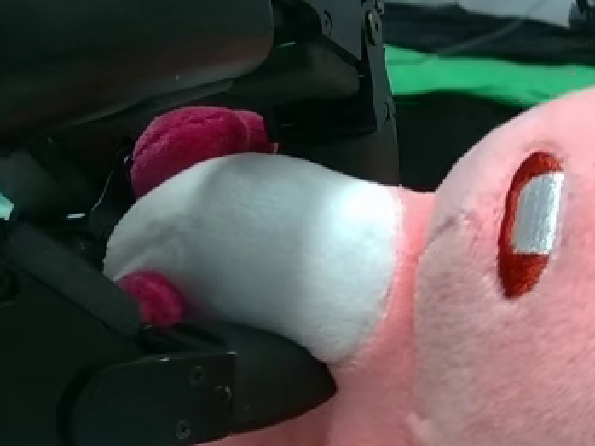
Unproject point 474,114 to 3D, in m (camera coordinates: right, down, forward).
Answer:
(0.214, -0.130, 0.823)

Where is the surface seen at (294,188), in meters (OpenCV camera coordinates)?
(-0.001, -0.006, 0.114)

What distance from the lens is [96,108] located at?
0.072 metres

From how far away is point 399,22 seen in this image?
120.0 centimetres

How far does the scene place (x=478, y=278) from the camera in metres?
0.095

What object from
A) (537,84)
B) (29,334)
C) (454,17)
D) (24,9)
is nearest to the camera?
(24,9)

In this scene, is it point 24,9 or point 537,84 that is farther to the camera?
point 537,84

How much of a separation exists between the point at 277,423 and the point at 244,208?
0.036m

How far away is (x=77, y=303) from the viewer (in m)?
0.090

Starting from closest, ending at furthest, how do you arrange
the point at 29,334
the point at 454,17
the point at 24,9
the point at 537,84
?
the point at 24,9, the point at 29,334, the point at 537,84, the point at 454,17

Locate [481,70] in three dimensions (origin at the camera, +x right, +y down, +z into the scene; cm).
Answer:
(24.1, -20.0, 89.5)

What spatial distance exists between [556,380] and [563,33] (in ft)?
4.016

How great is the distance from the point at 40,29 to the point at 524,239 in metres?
0.066

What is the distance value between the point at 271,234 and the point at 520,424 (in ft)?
0.155

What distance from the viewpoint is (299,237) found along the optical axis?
109 millimetres

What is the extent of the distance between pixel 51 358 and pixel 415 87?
0.774 meters

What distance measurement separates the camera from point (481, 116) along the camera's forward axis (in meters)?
0.824

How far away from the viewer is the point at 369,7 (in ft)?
0.455

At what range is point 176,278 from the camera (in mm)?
114

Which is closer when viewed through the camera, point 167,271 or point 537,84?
point 167,271

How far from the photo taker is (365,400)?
109 millimetres
